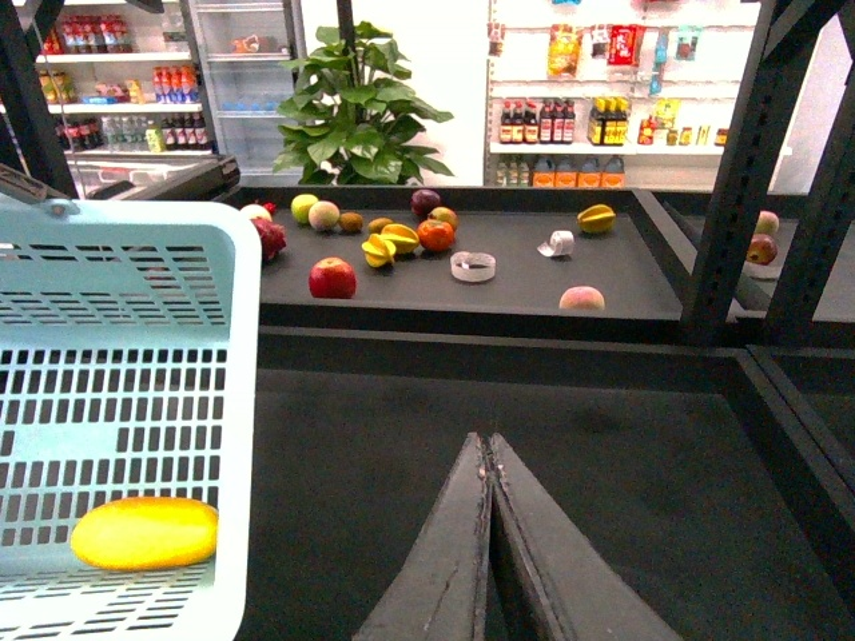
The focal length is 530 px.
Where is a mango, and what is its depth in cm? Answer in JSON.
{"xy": [138, 533], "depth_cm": 41.5}
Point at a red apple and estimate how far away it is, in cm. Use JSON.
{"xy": [330, 277], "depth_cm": 109.0}
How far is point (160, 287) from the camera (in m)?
0.443
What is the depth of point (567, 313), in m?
0.891
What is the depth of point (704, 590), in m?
0.534
